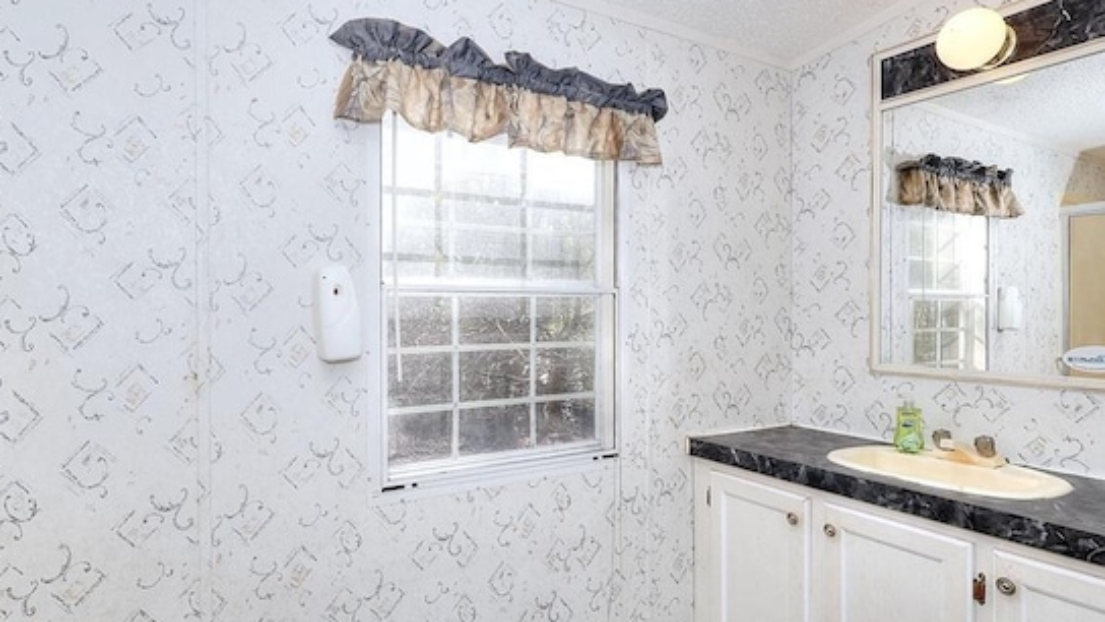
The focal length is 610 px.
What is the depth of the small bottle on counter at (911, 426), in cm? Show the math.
Edge pixels: (909, 401), (909, 453)
Physical size ≈ 17.9 cm
Size in pixels = 453 − 401 = 52 px
Depth = focal length × physical size / size in pixels = 610 × 17.9 / 52 = 210.0 cm
